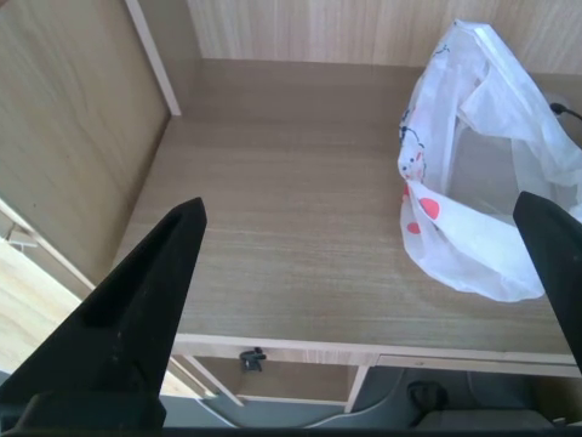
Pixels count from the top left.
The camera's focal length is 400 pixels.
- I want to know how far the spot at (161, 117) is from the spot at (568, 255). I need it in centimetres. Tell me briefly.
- Roughly 57.8 centimeters.
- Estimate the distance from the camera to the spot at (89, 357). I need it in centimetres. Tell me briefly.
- Approximately 7.5 centimeters.
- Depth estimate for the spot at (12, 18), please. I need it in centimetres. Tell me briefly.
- Looks like 34.1 centimeters.
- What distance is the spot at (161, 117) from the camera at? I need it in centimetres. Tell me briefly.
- 59.3 centimeters or so.
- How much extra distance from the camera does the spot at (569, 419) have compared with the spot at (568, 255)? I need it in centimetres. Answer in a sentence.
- The spot at (569, 419) is farther by 76.0 centimeters.
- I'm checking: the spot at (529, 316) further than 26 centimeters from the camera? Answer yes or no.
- Yes.
